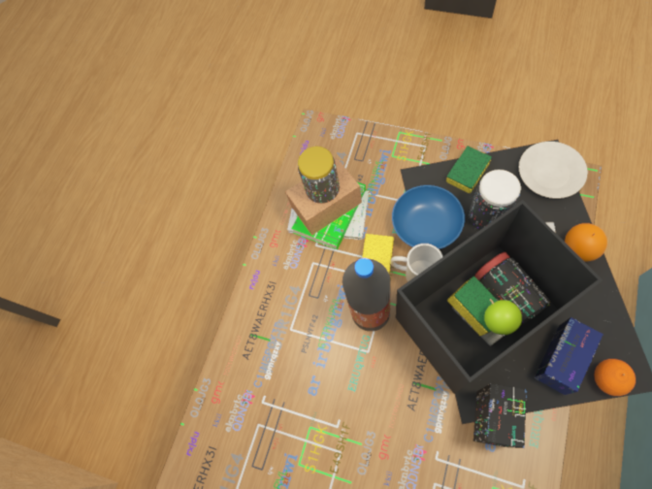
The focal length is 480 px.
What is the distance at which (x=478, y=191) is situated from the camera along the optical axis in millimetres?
1030

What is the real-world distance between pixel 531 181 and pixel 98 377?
1.567m

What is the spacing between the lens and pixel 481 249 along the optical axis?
1.025m

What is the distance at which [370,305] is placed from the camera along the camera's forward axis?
869 mm

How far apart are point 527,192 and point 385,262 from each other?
15.44 inches

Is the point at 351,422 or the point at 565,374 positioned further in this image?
the point at 351,422

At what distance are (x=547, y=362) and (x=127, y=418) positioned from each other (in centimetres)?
138.8

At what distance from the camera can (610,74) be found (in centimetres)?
196.4

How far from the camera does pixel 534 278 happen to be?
1.052m

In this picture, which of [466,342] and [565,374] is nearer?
[565,374]

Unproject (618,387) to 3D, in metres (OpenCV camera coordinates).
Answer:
(0.564, 0.275, 0.917)

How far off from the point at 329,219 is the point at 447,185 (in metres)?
0.313

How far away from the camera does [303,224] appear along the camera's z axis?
1149 mm

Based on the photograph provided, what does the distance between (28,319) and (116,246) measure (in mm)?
415

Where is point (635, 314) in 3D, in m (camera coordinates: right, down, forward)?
(1.040, 0.236, 1.600)

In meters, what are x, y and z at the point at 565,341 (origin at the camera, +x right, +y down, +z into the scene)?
(0.474, 0.191, 0.946)

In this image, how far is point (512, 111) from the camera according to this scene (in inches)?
76.96

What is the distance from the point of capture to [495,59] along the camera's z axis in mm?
2061

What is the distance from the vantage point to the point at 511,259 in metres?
1.001

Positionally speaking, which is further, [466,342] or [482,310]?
[466,342]

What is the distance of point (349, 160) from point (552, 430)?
30.15 inches
